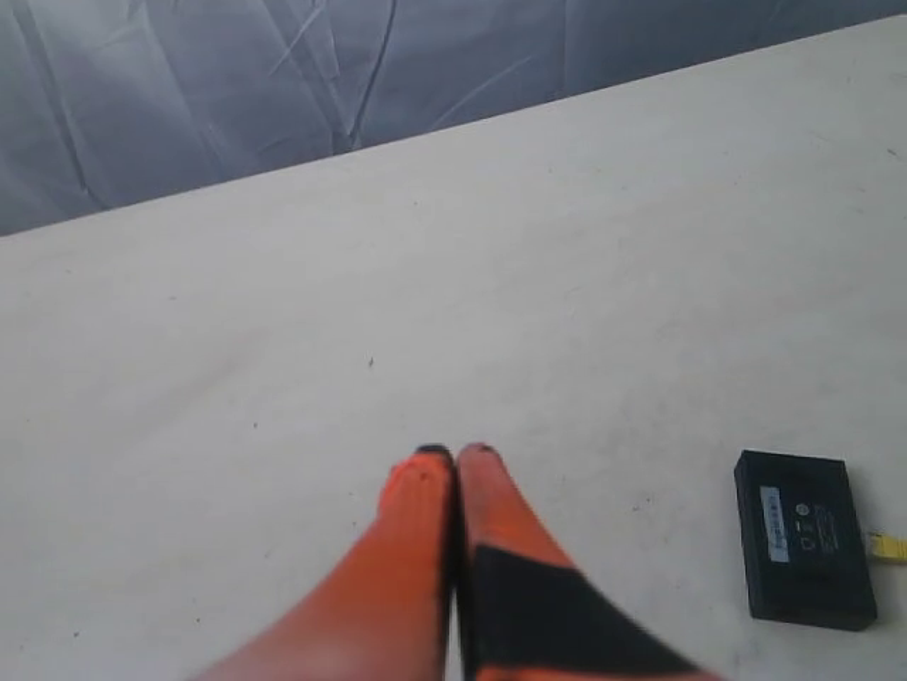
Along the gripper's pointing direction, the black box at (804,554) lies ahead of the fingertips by 185mm.
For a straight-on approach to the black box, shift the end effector 174mm to the right and 166mm down.
